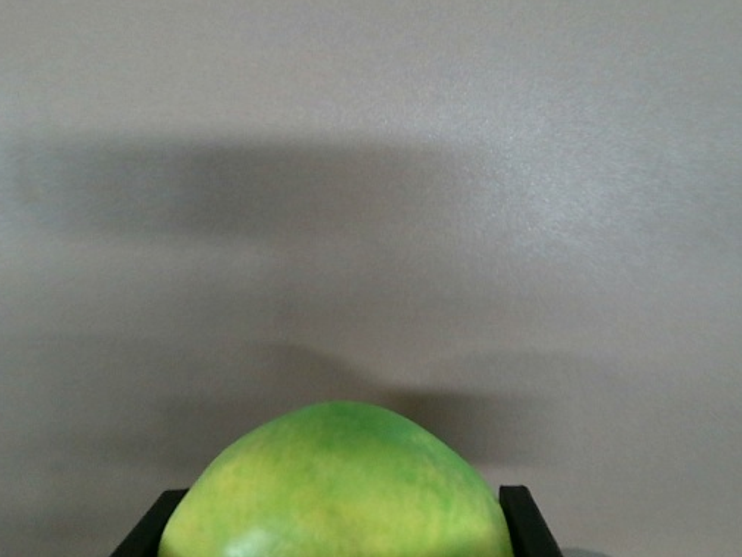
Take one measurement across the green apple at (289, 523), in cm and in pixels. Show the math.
True size ≈ 7.2 cm
Edge pixels: (168, 523), (504, 523)
Size in the image = 504 - 168 = 336 px
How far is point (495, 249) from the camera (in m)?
0.192
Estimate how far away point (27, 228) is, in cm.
19.6
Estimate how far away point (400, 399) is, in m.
0.202
